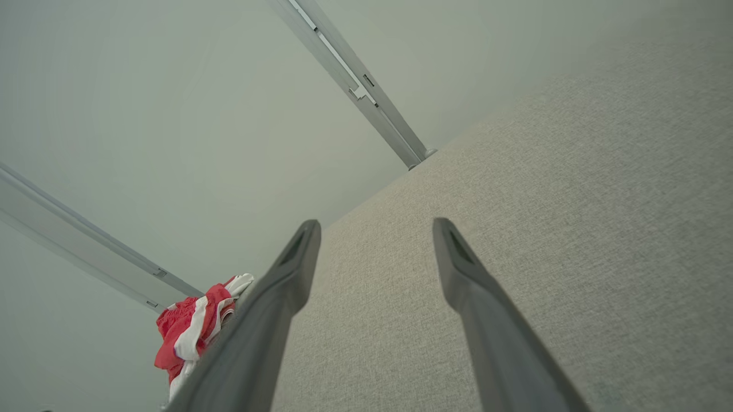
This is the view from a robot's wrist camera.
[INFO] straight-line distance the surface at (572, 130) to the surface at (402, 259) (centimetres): 21.7
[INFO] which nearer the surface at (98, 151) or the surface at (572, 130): surface at (572, 130)
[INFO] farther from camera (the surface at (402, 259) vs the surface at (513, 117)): surface at (513, 117)
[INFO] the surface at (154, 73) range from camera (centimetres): 68.5
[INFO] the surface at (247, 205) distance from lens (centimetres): 88.5
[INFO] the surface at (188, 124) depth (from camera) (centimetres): 75.4
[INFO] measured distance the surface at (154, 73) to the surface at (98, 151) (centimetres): 32.9
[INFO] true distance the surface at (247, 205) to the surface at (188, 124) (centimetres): 27.7
